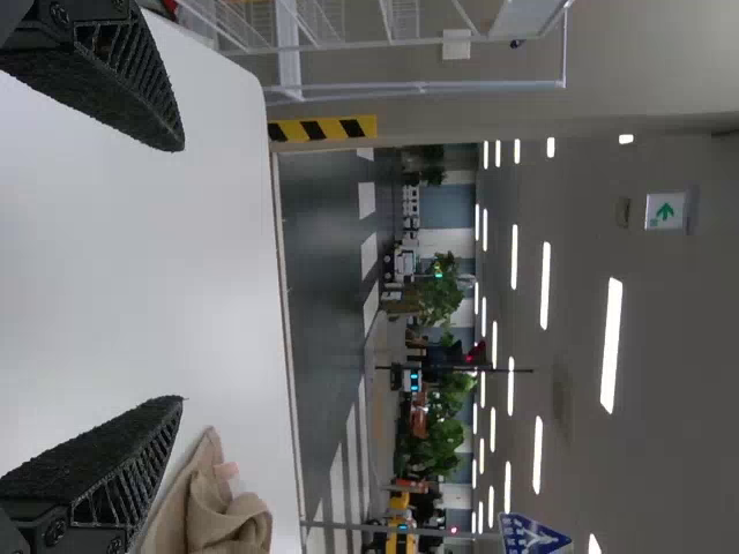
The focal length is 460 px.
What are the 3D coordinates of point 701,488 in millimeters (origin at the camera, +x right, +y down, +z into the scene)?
(2130, 1387, 2875)

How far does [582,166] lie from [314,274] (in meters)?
3.167

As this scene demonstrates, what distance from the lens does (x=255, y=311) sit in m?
0.618

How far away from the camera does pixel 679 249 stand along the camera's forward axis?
304.4 cm

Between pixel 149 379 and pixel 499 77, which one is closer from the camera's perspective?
pixel 149 379

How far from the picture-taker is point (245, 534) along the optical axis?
484mm

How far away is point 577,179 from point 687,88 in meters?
3.417

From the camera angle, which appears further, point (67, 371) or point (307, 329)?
point (307, 329)

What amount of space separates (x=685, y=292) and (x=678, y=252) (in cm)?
28.0

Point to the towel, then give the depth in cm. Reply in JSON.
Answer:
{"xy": [214, 514], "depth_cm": 43.9}

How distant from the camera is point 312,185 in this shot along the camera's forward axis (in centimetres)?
411.1

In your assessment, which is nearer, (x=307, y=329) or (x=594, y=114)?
(x=594, y=114)

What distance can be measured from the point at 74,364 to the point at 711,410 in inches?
135.87

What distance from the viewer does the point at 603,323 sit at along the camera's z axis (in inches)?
175.42

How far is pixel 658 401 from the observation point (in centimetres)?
337.1

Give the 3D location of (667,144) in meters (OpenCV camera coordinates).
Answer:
(2.102, -0.899, 3.154)

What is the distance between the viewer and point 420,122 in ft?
6.813

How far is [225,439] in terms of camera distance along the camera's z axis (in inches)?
20.76
